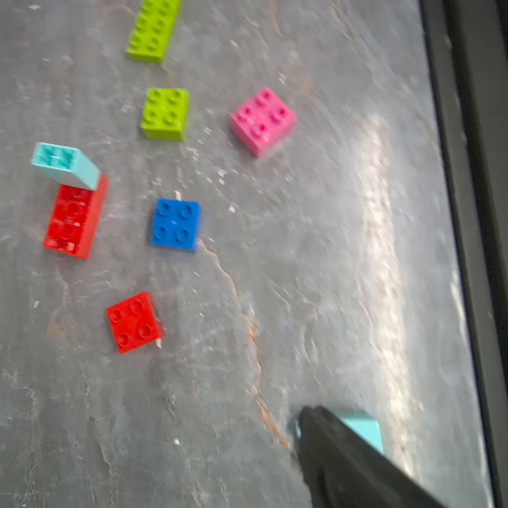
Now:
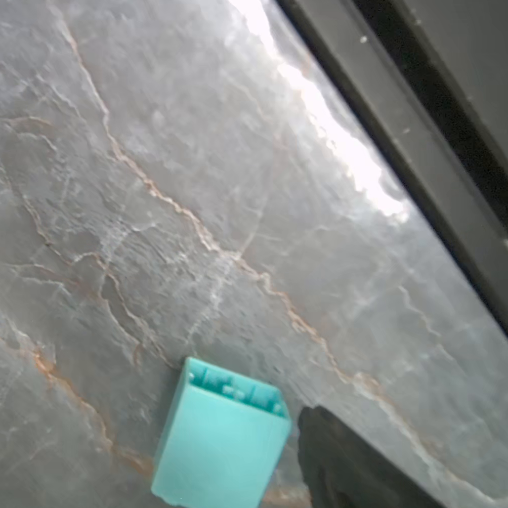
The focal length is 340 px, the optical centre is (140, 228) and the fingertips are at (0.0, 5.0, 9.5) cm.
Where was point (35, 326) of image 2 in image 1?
[261, 312]
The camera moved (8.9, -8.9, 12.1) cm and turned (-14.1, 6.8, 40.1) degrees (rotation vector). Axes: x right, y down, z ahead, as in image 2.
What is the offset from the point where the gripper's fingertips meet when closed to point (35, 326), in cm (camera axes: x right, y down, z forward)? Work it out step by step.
Same point in image 1: (261, 312)
Lens distortion: small
Corrected for the turn = (261, 312) rotated by (14.1, -6.8, -40.1) degrees = (217, 152)
Parallax in x = 217 - 35 = 182 px
Pixels from centre = 217 - 140 = 77 px
Depth = (focal length * move right - pixels from centre * move ahead) / parallax = (340 * 8.9 - 77 * 12.1) / 182 = (3026 - 931.7) / 182 = 2094.3 / 182 = 11.5 cm
Right of the camera ≈ -3.5 cm
Down from the camera ≈ 3.1 cm
Offset = (right, down, depth) - fingertips = (-3.5, 3.1, 11.5) - (0.0, 5.0, 9.5) = (-3.5, -1.9, 2.0) cm
Between the fingers? no
